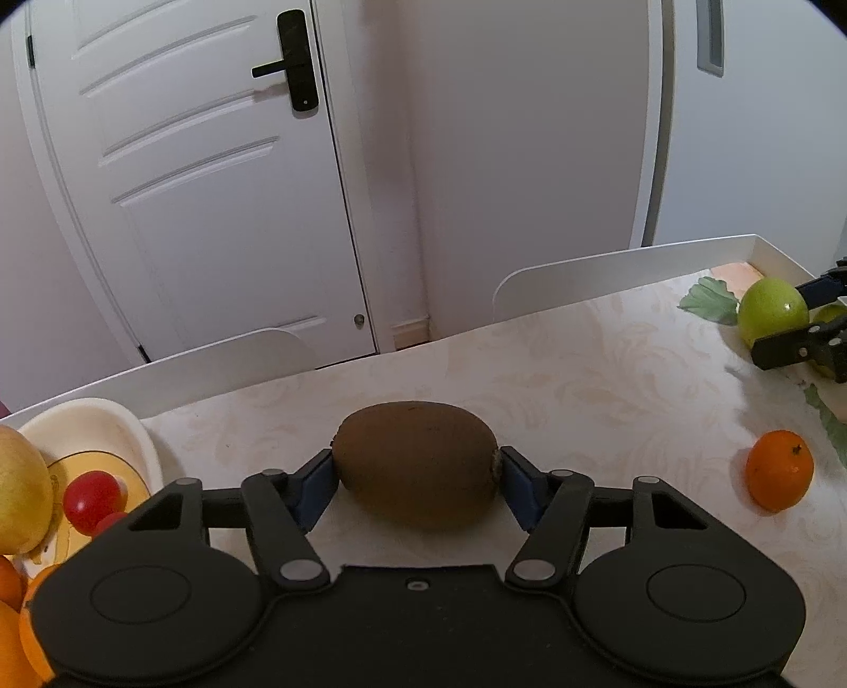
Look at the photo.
- breadth of the kiwi: 57 millimeters
- the fruit bowl @ (86, 426) / the kiwi @ (422, 464) distance: 197 millimeters
